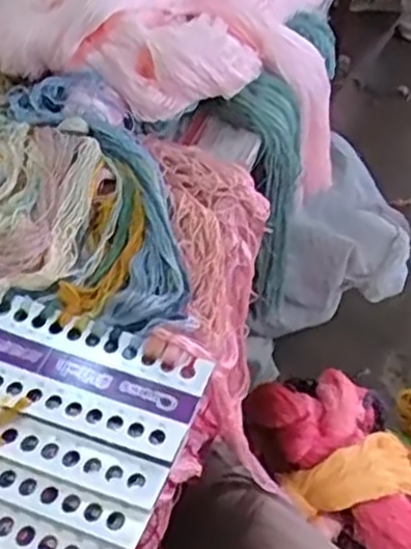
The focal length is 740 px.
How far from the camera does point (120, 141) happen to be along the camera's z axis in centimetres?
63.4

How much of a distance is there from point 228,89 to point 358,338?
2.452 ft

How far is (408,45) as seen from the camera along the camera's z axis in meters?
2.077

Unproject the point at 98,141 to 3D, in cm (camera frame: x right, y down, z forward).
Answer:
(-9.3, -11.5, 63.4)

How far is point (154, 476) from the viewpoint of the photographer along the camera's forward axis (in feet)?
1.405

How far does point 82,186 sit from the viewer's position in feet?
1.937

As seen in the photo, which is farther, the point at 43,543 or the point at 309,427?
the point at 309,427

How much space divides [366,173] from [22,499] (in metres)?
1.007

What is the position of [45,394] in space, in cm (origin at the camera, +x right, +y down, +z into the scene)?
(-9.9, 7.4, 46.1)

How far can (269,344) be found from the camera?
1295mm

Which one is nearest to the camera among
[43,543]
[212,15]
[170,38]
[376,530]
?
[43,543]

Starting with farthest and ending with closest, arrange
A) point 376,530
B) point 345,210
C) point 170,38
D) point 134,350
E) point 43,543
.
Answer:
point 345,210, point 376,530, point 170,38, point 134,350, point 43,543

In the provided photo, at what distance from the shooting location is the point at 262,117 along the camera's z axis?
75.1 centimetres

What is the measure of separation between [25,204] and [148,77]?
180 mm

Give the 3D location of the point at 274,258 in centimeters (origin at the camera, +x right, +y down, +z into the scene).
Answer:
(7.8, -1.8, 85.0)

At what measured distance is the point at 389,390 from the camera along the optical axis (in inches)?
52.05

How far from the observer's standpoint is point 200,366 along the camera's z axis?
0.497 m

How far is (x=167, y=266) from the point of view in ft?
1.782

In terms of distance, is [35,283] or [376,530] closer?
[35,283]

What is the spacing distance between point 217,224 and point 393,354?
0.828 metres

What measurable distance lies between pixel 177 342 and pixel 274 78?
0.394 m

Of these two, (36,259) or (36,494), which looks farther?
(36,259)

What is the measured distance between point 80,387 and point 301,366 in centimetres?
93.0
